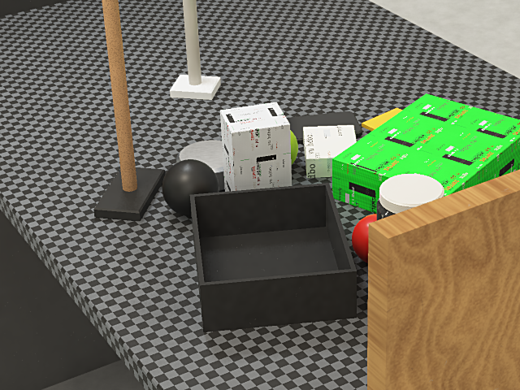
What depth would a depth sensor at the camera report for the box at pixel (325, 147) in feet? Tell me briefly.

The box at pixel (325, 147) sits 5.1 ft from the camera.

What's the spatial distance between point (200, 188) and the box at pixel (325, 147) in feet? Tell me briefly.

The distance of point (200, 188) from the box at pixel (325, 147) is about 0.7 ft.

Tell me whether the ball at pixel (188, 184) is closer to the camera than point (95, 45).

Yes

